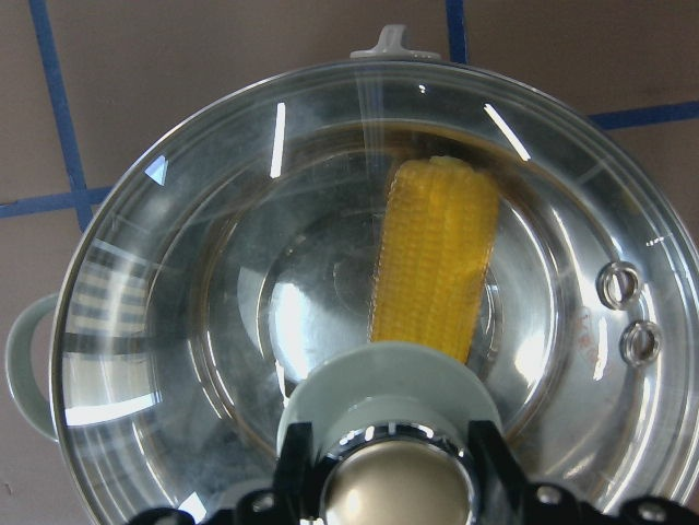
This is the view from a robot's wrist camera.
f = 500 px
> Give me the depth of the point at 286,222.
about 26.0 centimeters
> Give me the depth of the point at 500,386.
about 28.1 centimeters
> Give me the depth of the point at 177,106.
about 30.1 centimeters
